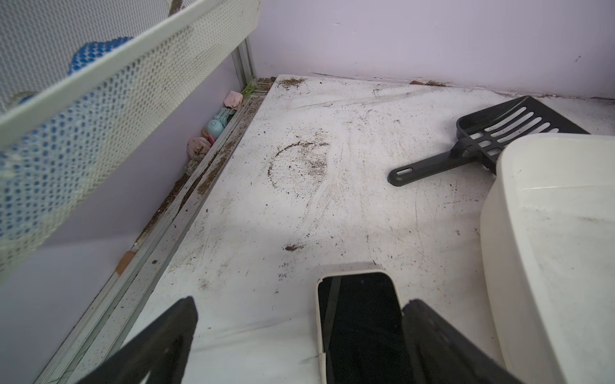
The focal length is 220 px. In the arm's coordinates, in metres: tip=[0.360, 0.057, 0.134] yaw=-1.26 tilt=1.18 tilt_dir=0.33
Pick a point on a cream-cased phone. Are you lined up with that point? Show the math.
Cream-cased phone: at (357, 319)
Spot straight below the gripper: (311, 347)
Error right in the image ~ 0.040 m
Error up in the image ~ 0.017 m
Image right, in the arm's axes = (cos(yaw), sin(yaw)) = (cos(-1.26), sin(-1.26)) = (0.306, -0.952)
Image up, in the arm's axes = (-sin(yaw), cos(yaw)) = (0.952, 0.306)
Move = error right * image right + error up * image up = 0.040 * (0.306, -0.952) + 0.017 * (0.952, 0.306) = (0.028, -0.033) m
New position = tip + move = (0.360, 0.057) + (0.028, -0.033) = (0.388, 0.024) m
Length of the move = sqrt(0.028**2 + (-0.033)**2) = 0.043 m
Lined up (within 0.02 m)? 0.043 >= 0.02, so no
